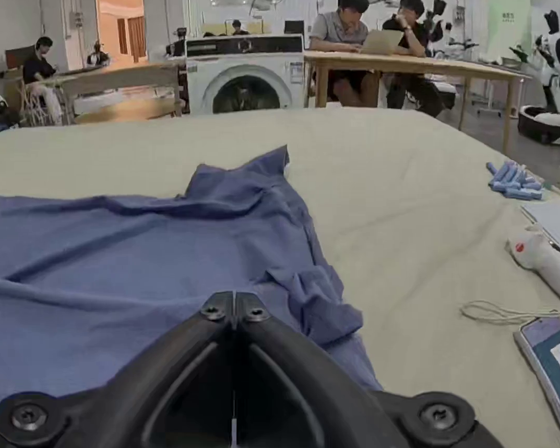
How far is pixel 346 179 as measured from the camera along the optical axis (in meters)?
0.53

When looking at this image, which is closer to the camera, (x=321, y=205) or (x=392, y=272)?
(x=392, y=272)

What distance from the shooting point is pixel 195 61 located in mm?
1230

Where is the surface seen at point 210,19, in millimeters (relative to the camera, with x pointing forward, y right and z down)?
(6868, -1841, -5765)

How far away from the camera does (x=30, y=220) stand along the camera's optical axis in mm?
348

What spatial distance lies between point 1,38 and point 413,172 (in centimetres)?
630.2

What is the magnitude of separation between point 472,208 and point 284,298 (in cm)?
37.1

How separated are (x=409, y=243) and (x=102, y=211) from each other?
16.88 inches

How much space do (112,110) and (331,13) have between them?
5.898ft

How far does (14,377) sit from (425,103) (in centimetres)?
265.5

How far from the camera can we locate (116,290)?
28.2 cm

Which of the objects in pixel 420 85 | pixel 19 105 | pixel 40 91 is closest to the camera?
pixel 420 85

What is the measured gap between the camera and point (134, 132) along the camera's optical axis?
0.78 metres

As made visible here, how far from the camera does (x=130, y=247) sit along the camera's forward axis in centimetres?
33.5

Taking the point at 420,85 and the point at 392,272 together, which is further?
the point at 420,85

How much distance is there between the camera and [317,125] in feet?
2.71

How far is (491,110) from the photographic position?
355.0 centimetres

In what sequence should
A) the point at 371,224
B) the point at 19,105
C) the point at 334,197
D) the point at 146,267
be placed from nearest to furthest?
1. the point at 146,267
2. the point at 371,224
3. the point at 334,197
4. the point at 19,105

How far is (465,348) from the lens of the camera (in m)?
0.24

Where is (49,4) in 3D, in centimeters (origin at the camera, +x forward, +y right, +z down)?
(340.8, -445.8, -414.9)

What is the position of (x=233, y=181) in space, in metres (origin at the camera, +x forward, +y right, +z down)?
(0.410, -0.065, -0.059)

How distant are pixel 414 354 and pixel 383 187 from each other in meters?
0.33

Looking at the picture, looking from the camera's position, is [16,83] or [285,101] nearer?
[285,101]
